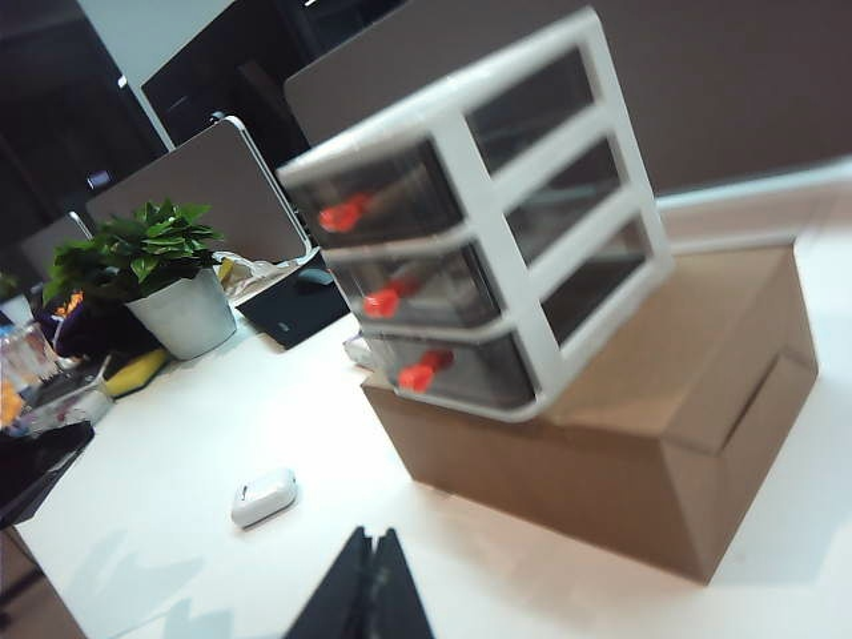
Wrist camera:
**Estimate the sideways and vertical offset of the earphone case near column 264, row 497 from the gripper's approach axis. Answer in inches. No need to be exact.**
left by 5 inches / down by 12 inches

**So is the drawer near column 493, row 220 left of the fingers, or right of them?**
right

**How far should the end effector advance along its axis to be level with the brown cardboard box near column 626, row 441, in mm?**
about 151 millimetres

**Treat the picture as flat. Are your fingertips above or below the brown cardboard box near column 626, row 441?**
below

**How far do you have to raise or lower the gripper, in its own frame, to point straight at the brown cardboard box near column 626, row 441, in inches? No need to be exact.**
down by 5 inches

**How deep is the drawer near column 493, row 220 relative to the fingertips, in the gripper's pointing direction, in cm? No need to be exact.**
about 21 centimetres

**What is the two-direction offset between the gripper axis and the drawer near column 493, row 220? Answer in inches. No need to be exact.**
right by 1 inch / down by 1 inch

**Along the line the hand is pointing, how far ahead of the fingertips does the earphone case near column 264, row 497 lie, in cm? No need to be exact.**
about 29 centimetres

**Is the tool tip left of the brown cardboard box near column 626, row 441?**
yes

